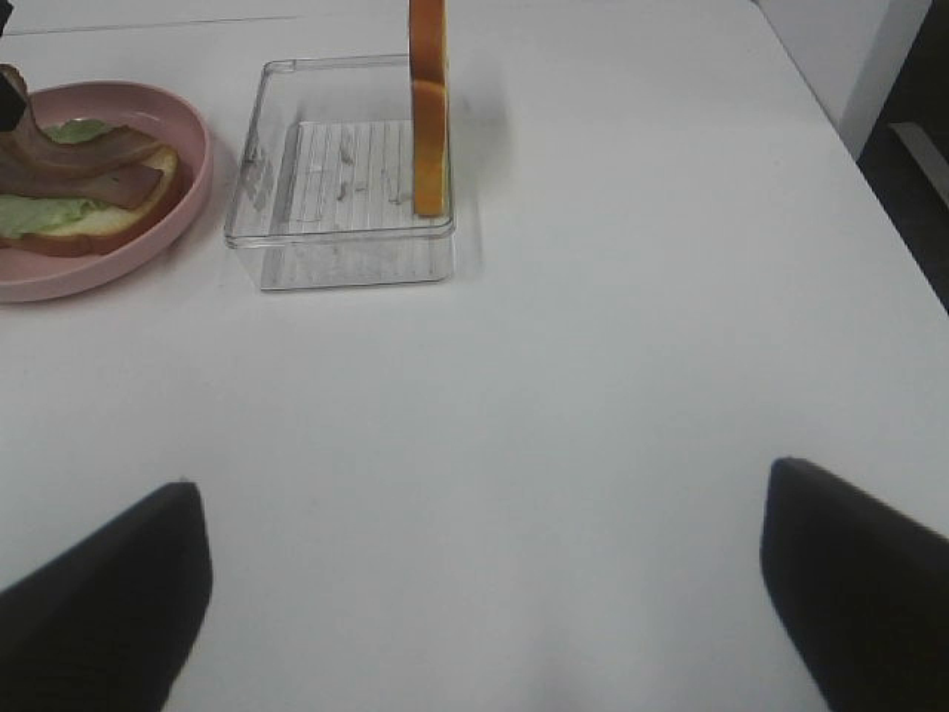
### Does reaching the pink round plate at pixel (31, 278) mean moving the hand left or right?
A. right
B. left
B

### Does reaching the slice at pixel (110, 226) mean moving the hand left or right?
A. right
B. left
B

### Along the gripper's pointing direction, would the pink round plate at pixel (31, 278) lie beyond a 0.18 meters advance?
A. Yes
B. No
A

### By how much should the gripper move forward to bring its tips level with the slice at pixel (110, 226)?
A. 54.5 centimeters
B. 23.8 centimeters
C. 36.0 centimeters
C

